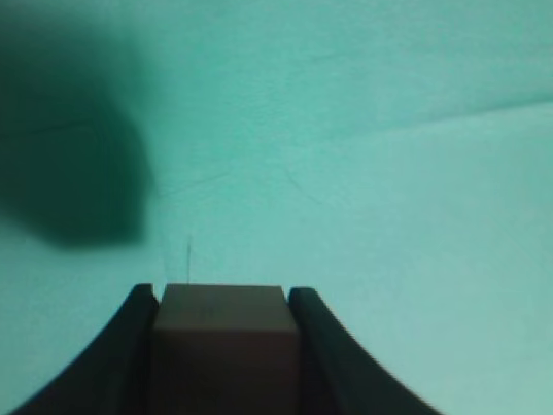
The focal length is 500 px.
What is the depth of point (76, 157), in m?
0.18
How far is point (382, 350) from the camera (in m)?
0.20
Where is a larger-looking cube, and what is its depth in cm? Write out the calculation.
Pixel: (225, 377)
Opposite edges: (152, 361), (298, 365)
Apparent size = sqrt((298 - 152)^2 + (365 - 361)^2) = 146 px
True size ≈ 2.7 cm
Distance = focal length * true size / apparent size = 500 * 2.7 / 146 = 9.2 cm
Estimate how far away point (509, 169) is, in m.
0.21
